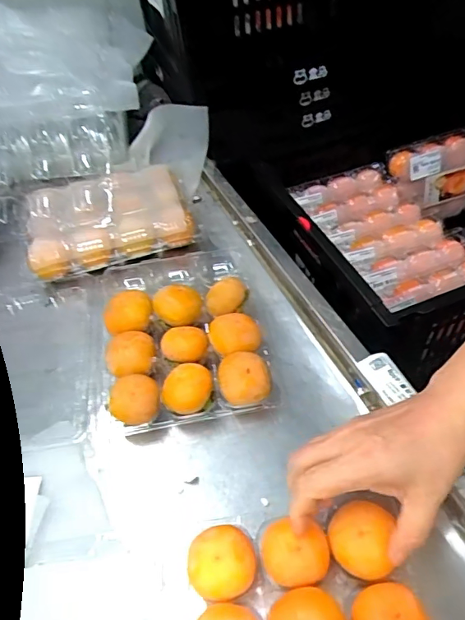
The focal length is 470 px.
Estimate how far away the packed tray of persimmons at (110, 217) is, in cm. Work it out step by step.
Edge pixels: (27, 249), (188, 207)
Actual span ≈ 21.6 cm
Span in pixels = √((188 − 27)² + (249 − 207)²) = 166 px
Distance = focal length × actual span / span in pixels = 470 × 21.6 / 166 = 61.2 cm
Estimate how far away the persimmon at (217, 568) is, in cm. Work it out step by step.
Edge pixels: (222, 524), (221, 601)
Actual span ≈ 5.7 cm
Span in pixels = √((222 − 221)² + (601 − 524)²) = 77 px
Distance = focal length × actual span / span in pixels = 470 × 5.7 / 77 = 34.8 cm
